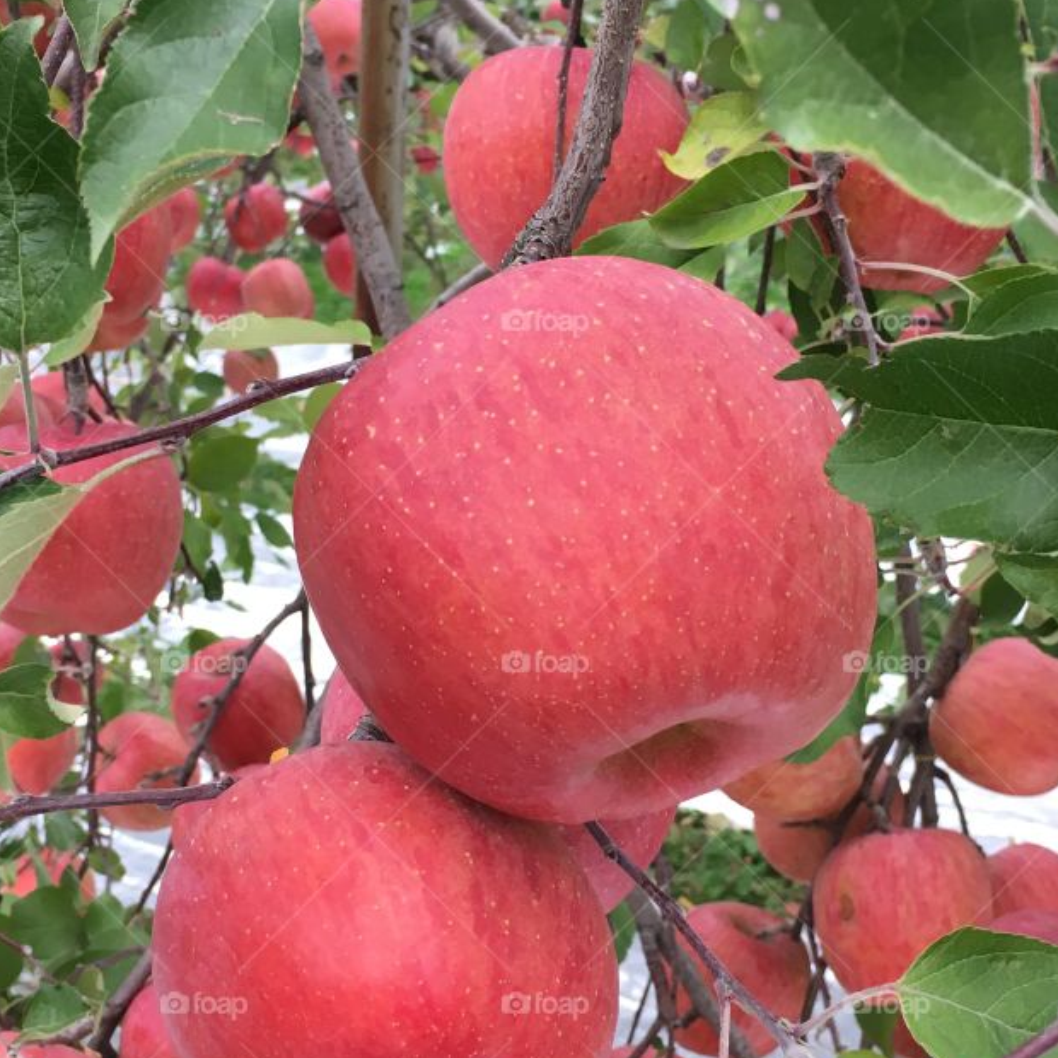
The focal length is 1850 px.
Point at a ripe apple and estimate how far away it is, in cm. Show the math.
Location: (505, 531)
Endpoints: (354, 383), (833, 710)
Apparent size = √((833 − 354)² + (710 − 383)²) = 580 px
Physical size ≈ 8.7 cm
Distance = focal length × physical size ÷ apparent size = 1850 × 8.7 ÷ 580 = 27.7 cm
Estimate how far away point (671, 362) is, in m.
0.280
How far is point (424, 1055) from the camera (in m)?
0.284
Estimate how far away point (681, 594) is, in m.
0.269
